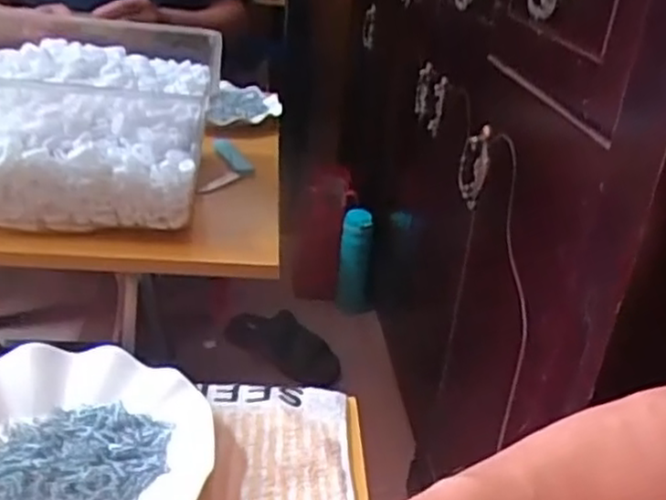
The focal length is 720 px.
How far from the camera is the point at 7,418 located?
426mm

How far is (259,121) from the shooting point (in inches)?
38.49

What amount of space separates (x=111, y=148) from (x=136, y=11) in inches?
22.88

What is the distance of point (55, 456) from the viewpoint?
1.285 feet

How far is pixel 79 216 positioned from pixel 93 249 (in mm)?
32

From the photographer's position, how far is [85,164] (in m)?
0.607

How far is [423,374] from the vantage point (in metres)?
1.199

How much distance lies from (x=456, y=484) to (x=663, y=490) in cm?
11.4

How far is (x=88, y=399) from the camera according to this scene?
1.444 feet

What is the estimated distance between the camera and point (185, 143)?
676 millimetres

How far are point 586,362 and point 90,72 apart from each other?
50.5 centimetres

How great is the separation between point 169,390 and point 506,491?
210 millimetres

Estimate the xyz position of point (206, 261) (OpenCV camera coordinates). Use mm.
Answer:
(-114, 11, 651)

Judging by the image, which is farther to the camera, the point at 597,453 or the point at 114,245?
the point at 114,245

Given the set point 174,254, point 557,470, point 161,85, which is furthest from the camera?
point 161,85

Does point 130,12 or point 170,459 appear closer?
point 170,459

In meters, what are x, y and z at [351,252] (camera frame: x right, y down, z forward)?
(0.038, 0.006, 1.475)

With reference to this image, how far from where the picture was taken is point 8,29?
1.080 m

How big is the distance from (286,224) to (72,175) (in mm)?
1104

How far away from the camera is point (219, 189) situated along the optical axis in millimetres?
793

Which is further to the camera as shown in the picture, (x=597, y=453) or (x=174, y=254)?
(x=174, y=254)

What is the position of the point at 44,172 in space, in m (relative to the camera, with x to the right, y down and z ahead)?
(-0.243, -0.065, 0.613)

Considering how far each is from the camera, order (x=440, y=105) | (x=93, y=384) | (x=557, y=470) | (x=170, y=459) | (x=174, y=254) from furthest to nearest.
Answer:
(x=440, y=105), (x=174, y=254), (x=93, y=384), (x=170, y=459), (x=557, y=470)
